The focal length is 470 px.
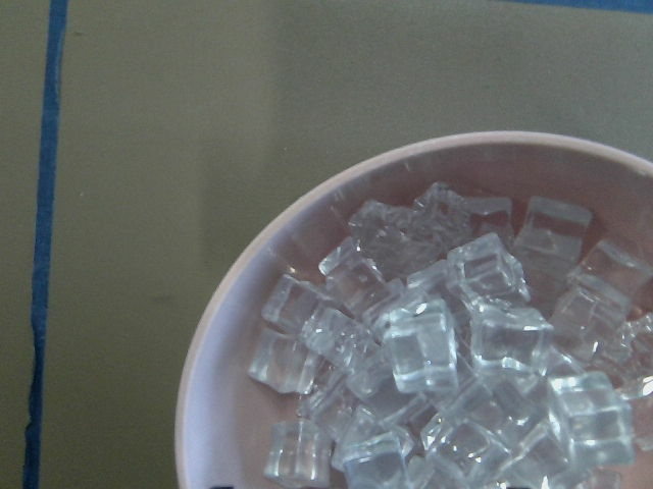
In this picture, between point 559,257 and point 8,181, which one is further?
point 8,181

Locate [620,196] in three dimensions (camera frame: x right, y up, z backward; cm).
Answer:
(9.6, 1.5, -15.4)

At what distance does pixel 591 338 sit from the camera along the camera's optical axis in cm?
18.5

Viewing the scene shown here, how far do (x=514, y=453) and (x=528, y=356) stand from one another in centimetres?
4.1

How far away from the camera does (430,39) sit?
231 millimetres

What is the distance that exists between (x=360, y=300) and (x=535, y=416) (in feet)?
0.26

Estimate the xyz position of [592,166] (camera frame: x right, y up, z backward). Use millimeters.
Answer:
(81, 24, -145)

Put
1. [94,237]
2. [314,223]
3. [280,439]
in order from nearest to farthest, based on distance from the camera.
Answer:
[314,223], [280,439], [94,237]

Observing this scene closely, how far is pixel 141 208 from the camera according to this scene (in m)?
0.25

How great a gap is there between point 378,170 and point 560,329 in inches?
4.03

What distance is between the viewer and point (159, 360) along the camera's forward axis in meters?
0.26

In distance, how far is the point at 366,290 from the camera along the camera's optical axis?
19.9cm

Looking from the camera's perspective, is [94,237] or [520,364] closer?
[520,364]

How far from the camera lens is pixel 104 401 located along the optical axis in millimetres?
264

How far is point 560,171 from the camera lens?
156 mm

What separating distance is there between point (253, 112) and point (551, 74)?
0.15 meters

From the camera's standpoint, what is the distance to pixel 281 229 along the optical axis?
0.482 ft

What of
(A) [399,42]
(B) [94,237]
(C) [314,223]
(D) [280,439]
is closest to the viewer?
(C) [314,223]

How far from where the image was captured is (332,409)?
0.20 m

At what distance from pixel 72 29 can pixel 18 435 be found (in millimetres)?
229

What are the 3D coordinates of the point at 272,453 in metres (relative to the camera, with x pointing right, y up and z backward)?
(-0.024, -0.091, -0.204)

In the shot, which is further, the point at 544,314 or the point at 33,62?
the point at 33,62

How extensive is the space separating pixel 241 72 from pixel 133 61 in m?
0.06
